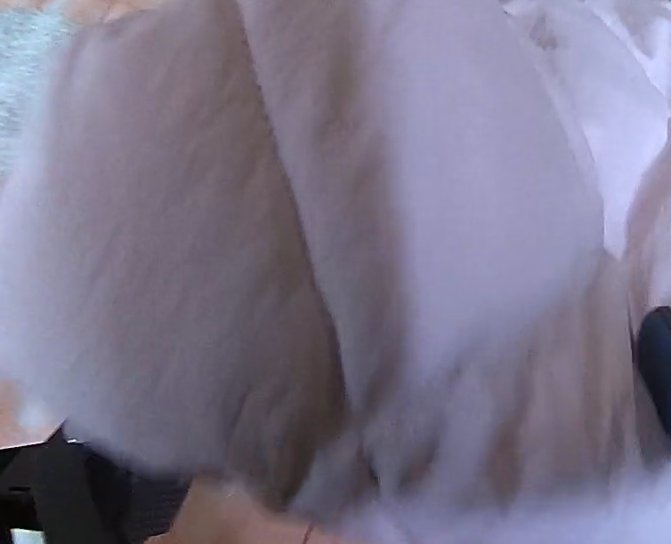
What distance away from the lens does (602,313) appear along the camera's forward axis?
96 mm

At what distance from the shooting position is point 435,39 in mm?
93

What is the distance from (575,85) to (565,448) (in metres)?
0.086

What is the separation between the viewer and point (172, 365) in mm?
86

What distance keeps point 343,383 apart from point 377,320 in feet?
0.041

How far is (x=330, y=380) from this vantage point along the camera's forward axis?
0.089 m

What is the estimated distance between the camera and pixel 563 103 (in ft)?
0.369

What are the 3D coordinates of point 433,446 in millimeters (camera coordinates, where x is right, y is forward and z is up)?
(15, 85, -29)

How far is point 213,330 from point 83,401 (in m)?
0.026

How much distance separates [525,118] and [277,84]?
0.046 metres

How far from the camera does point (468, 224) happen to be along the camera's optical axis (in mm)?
87

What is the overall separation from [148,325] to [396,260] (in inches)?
1.64

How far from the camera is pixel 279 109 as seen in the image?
9.4cm

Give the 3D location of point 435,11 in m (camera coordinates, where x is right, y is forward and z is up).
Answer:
(0.018, 0.095, 0.050)

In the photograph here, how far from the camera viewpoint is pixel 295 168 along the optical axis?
9.1 cm

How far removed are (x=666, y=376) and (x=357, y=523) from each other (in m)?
0.061

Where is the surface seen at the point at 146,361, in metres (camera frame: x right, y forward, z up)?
(-0.031, 0.085, -0.015)

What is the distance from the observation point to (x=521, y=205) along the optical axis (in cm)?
9.0
